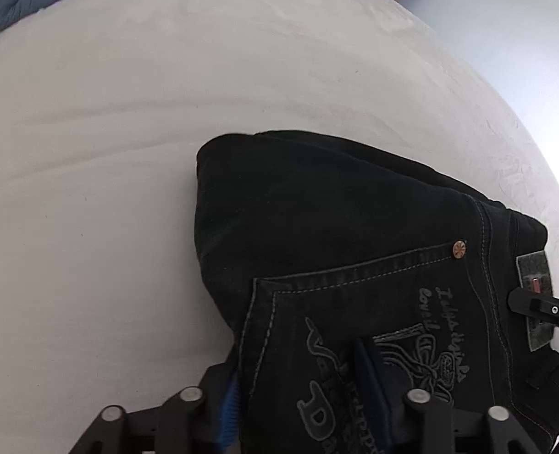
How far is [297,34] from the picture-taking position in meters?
0.256

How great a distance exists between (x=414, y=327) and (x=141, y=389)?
117 millimetres

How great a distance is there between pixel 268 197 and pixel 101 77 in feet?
0.546

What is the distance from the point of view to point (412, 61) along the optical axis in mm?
323

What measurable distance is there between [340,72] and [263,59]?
7.2cm

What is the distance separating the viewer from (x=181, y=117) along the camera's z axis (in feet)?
0.482

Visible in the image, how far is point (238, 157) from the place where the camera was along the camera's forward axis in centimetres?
12.9

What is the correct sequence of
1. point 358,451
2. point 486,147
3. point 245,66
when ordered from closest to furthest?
point 358,451, point 245,66, point 486,147

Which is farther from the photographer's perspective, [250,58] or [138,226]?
[250,58]

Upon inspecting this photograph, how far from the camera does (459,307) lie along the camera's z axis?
120 mm

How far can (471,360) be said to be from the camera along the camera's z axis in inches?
4.25

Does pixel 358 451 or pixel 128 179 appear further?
pixel 128 179

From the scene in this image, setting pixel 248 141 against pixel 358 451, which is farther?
pixel 248 141

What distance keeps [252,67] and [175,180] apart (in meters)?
0.126

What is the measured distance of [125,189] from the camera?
115 millimetres

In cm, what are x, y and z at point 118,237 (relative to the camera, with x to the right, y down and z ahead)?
(-6.7, 0.2, 10.3)

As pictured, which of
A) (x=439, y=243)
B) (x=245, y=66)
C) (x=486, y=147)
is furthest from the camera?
(x=486, y=147)

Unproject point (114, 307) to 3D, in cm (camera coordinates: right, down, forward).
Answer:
(-6.3, 2.8, 9.0)

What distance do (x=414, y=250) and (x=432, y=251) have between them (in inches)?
0.49

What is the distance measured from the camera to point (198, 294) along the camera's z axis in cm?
10.3

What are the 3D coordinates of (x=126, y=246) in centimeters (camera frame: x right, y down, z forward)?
(-6.3, 0.6, 10.3)

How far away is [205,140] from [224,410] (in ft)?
0.412

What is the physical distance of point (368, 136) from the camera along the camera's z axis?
0.186m
